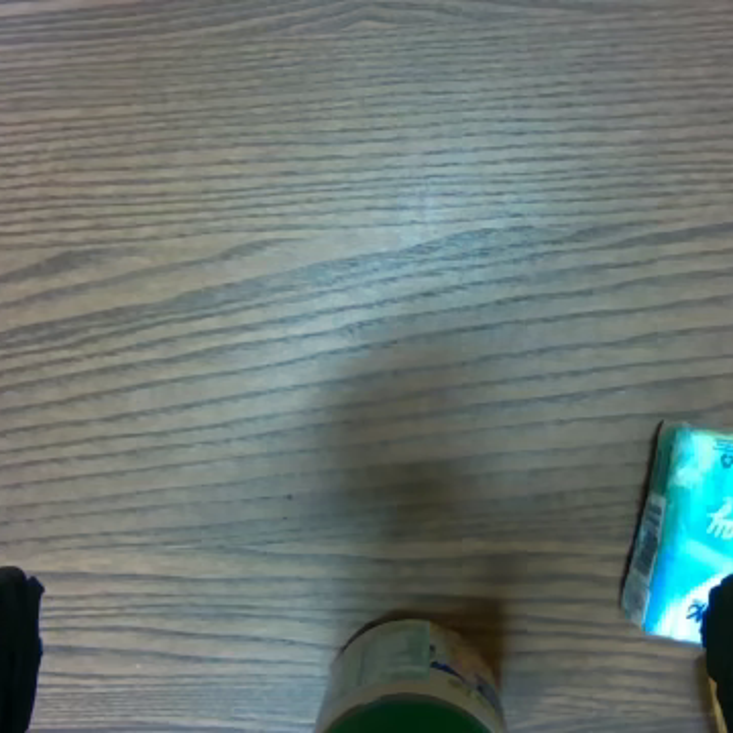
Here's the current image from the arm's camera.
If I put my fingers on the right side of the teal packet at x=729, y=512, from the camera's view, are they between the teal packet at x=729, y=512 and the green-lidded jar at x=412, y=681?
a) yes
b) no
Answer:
b)
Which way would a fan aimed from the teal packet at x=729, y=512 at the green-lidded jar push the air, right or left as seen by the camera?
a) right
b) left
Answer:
b)
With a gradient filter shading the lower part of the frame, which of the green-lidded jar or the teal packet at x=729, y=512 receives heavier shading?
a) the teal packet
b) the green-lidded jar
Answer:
b)
